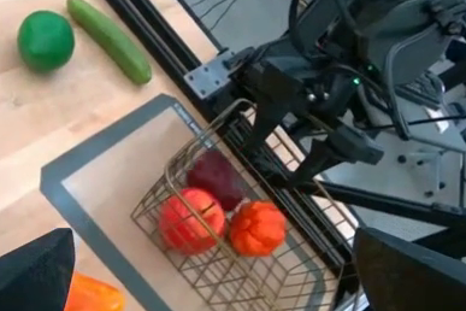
Would you mind estimating how wide the lime @ (46,35) is? I need it in mm. About 66 millimetres across.
Depth check: which is nearer the camera, the lime @ (46,35) or the cucumber @ (94,22)? the lime
Compute the norm of the vector from the cucumber @ (94,22) to the dark red apple @ (212,175). I need it in mm. ~284 millimetres
